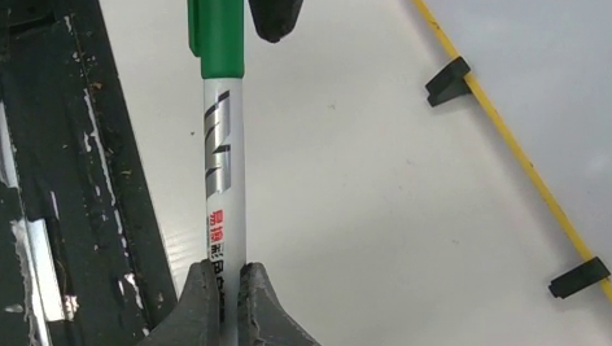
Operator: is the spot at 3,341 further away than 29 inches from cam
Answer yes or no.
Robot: no
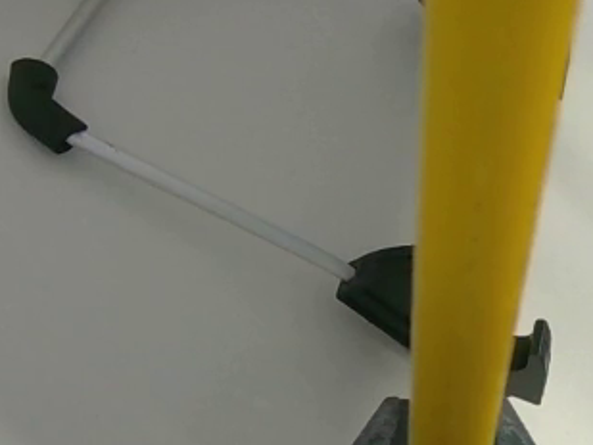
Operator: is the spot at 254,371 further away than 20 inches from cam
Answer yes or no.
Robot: no
